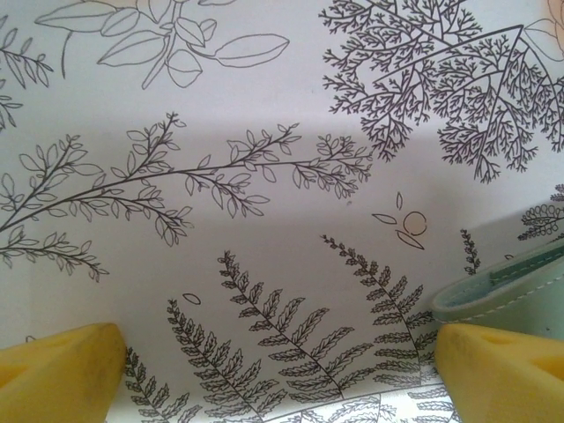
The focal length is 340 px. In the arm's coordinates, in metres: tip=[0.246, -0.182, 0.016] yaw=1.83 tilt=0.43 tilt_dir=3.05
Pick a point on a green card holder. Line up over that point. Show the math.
Green card holder: at (515, 295)
Where the gripper would land: (288, 329)
Offset right in the image: about 0.057 m
Offset up in the image: about 0.012 m
Image right, in the arm's axes = (cos(yaw), sin(yaw)) = (cos(1.83), sin(1.83)) = (-0.256, 0.967)
Image up, in the arm's axes = (-sin(yaw), cos(yaw)) = (-0.967, -0.256)
Move = offset right * image right + offset up * image up = 0.057 * (-0.256, 0.967) + 0.012 * (-0.967, -0.256) = (-0.026, 0.052) m
Goal = tip + move = (0.246, -0.182) + (-0.026, 0.052) = (0.220, -0.130) m
Length of the move = sqrt((-0.026)^2 + 0.052^2) = 0.058 m
Already lined up (within 0.02 m)? 0.058 >= 0.02, so no
